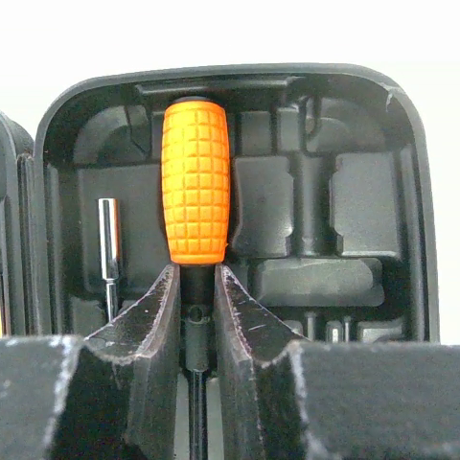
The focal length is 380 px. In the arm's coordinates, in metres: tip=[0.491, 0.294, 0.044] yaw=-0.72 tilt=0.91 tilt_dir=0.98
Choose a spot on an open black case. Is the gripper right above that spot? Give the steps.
Open black case: at (364, 201)
Spot straight below the gripper: (206, 269)
Offset right in the image ≈ 0.063 m
Offset up in the image ≈ 0.027 m
Image right, in the arm's axes = (cos(yaw), sin(yaw)) = (cos(-0.72), sin(-0.72)) = (0.752, -0.659)
Image up, in the arm's axes = (-sin(yaw), cos(yaw)) = (0.659, 0.752)
Move = offset right · image right + offset up · image up = 0.063 · (0.752, -0.659) + 0.027 · (0.659, 0.752) = (0.065, -0.021) m
Target = tip + move = (0.491, 0.294) + (0.065, -0.021) = (0.556, 0.273) m
Distance to move = √(0.065² + (-0.021)²) = 0.068 m
Lined up (within 0.02 m)? 0.068 ≥ 0.02, so no
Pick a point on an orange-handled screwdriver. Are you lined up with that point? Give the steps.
Orange-handled screwdriver: at (195, 182)
Spot straight below the gripper: (206, 269)
Offset right in the image ≈ -0.005 m
Offset up in the image ≈ 0.034 m
Image right, in the arm's axes = (cos(yaw), sin(yaw)) = (cos(-0.72), sin(-0.72)) = (0.752, -0.659)
Image up, in the arm's axes = (-sin(yaw), cos(yaw)) = (0.659, 0.752)
Move = offset right · image right + offset up · image up = -0.005 · (0.752, -0.659) + 0.034 · (0.659, 0.752) = (0.019, 0.029) m
Target = tip + move = (0.491, 0.294) + (0.019, 0.029) = (0.510, 0.323) m
Distance to move = √(0.019² + 0.029²) = 0.035 m
Lined up (within 0.02 m)? 0.035 ≥ 0.02, so no
